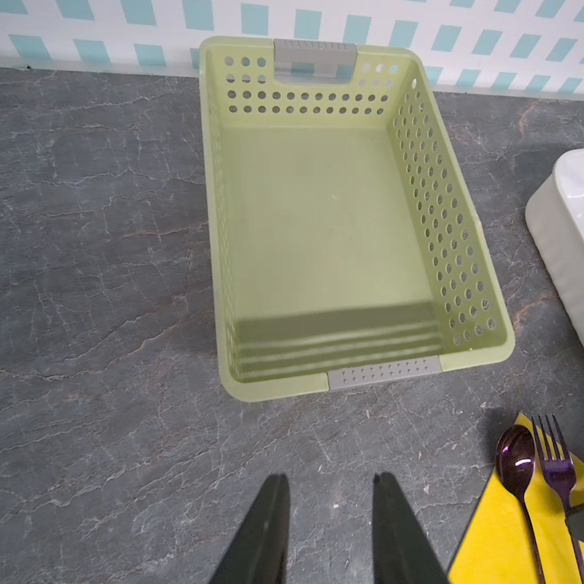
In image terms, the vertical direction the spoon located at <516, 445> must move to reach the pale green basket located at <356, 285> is up.
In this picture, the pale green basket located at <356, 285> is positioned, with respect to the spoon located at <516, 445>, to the left.
